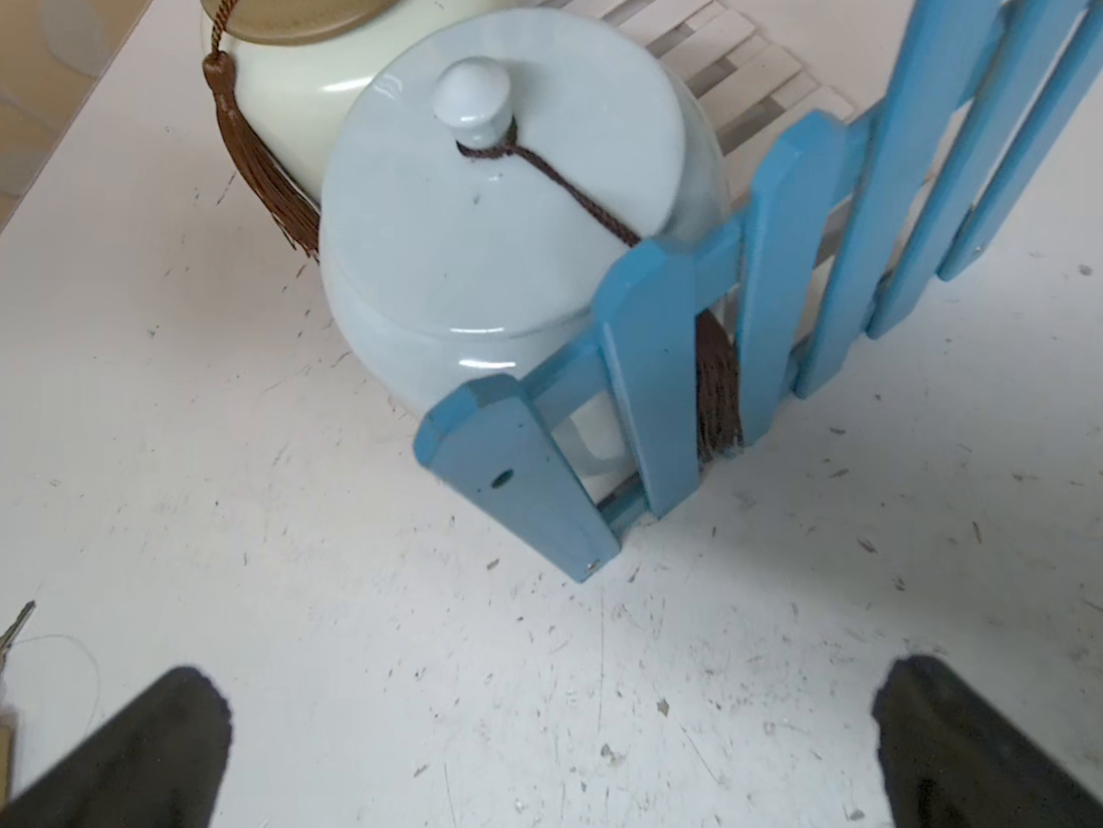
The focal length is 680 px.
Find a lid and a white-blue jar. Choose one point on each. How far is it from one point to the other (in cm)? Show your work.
Lid: at (579, 86), depth ≈ 18.2 cm
White-blue jar: at (444, 341), depth ≈ 16.3 cm
Difference across the image ≈ 7.2 cm
Depth difference = 18.2 - 16.3 = 1.9 cm
Straight-line distance = √(difference across the image² + depth difference²) = √(7.2² + 1.9²) = 7.4 cm
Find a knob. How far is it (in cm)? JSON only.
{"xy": [473, 104], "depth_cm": 16.6}
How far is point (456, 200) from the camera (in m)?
0.172
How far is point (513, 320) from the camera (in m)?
0.160
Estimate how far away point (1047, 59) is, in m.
0.160
